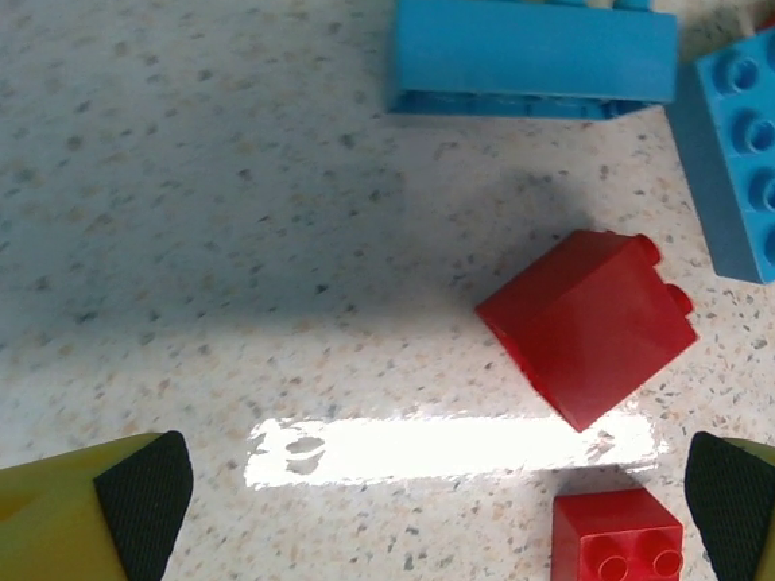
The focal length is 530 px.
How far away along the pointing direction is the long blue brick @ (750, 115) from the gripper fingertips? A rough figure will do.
About 0.07 m along the axis.
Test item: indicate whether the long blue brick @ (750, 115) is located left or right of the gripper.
Right, judging by the image.
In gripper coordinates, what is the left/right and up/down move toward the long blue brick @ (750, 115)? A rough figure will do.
Go 0.08 m to the right and 0.05 m up.
